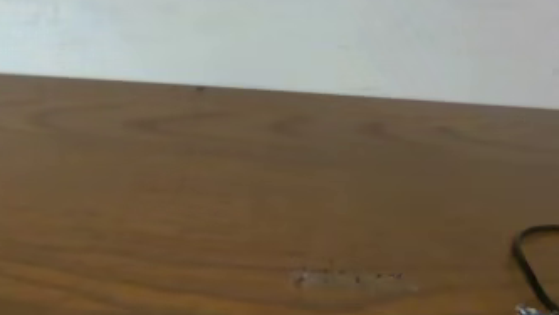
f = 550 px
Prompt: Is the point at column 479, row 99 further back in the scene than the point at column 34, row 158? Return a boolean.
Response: True

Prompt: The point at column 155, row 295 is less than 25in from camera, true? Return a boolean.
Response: True

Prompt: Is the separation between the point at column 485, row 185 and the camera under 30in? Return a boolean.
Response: True

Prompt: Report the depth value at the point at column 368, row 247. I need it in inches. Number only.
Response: 15.1

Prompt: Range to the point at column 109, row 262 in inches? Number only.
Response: 13.7

